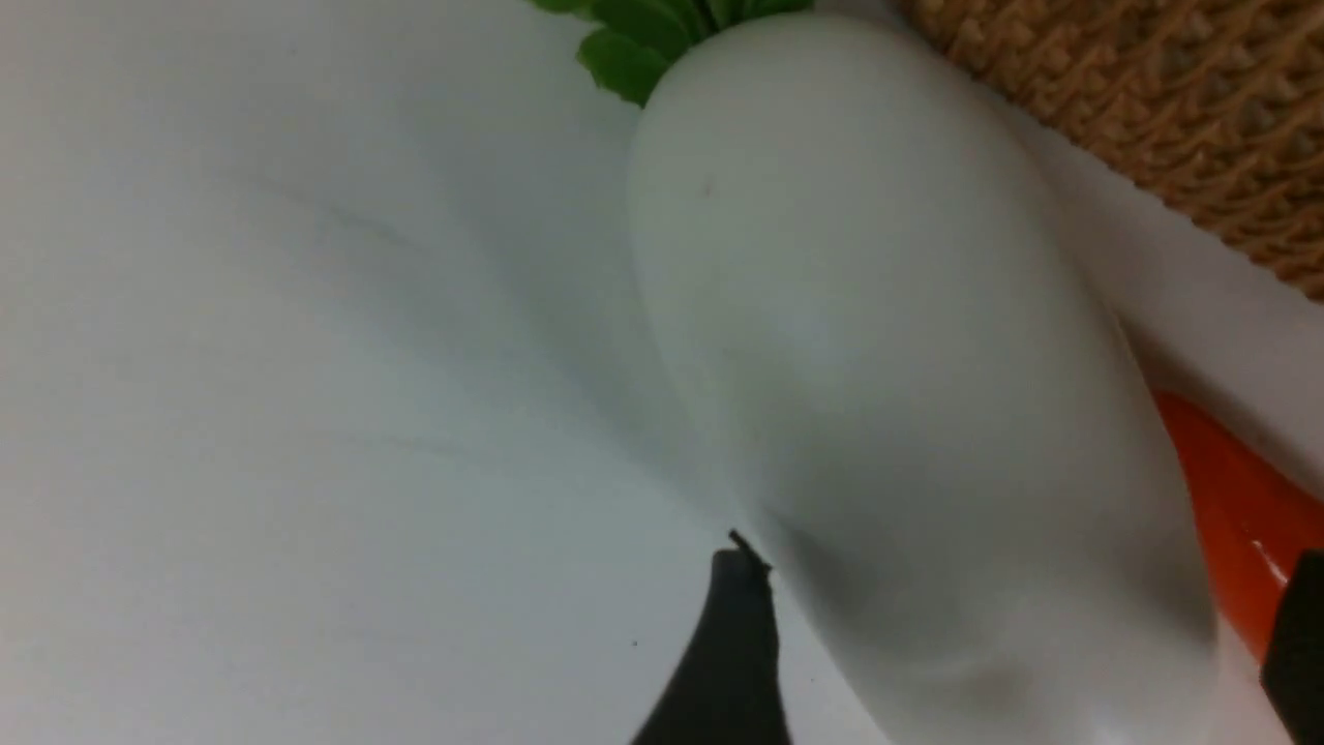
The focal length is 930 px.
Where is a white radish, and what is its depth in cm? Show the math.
Location: (880, 310)
Edges: (728, 488), (1116, 320)
Span in pixels = sqrt((1116 - 728)^2 + (488 - 320)^2) = 423 px
Real span: about 5.7 cm
Depth = focal length * real span / span in pixels = 930 * 5.7 / 423 = 12.5 cm
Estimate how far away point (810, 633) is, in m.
0.160
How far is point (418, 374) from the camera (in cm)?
14.7
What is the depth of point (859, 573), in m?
0.119
